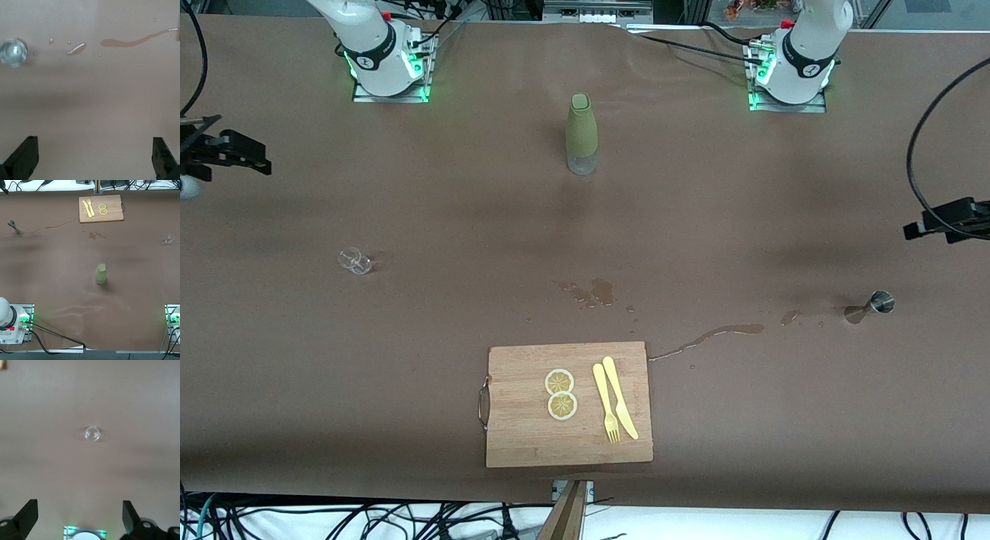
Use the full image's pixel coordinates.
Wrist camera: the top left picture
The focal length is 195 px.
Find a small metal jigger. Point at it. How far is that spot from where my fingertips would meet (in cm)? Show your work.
Where the fingertips would meet: at (96, 140), depth: about 16.4 cm
Small metal jigger: at (12, 52), depth: about 45.5 cm
Ahead = object depth - fingertip depth = 45.5 - 16.4 = 29.1 cm
Right of the fingertips: about -21.6 cm
Down from the fingertips: about -9.6 cm
Straight-line distance = sqrt(ahead^2 + right^2 + down^2) = sqrt(29.1^2 + (-21.6)^2 + (-9.6)^2) = 37.5 cm
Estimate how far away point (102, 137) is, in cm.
58.8
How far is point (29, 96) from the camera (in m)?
0.492
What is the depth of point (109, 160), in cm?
61.2
